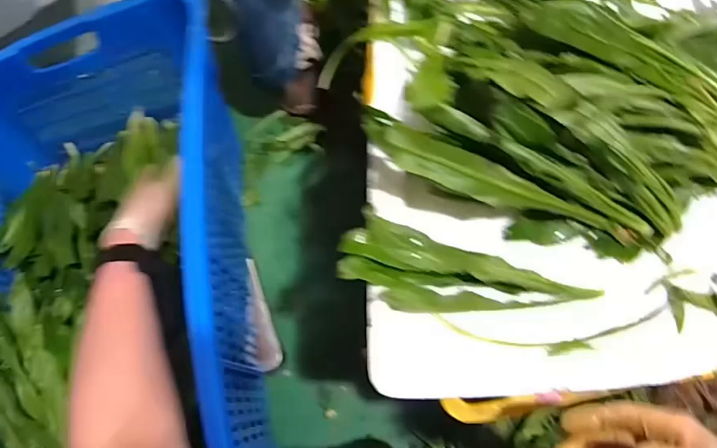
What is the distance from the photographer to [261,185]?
2.705ft

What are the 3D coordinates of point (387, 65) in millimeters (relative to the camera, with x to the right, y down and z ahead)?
(26, -151, 456)

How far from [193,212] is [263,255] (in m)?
0.389

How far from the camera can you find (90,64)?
0.568 m

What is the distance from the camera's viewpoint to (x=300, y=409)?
0.698 meters

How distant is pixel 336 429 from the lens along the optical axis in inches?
27.05

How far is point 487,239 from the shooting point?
42.5 centimetres

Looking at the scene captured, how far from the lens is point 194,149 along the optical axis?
0.418 metres

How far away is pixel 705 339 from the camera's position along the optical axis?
37.2cm

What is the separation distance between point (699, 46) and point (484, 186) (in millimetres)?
323

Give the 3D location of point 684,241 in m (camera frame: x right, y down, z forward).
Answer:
(0.317, 0.012, 0.409)

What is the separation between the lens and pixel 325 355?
724 millimetres

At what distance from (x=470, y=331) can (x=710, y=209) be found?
292mm

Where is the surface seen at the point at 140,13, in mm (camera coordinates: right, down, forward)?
(-261, -251, 511)

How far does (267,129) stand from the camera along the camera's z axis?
849 mm

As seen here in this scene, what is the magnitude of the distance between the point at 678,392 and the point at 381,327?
501 mm
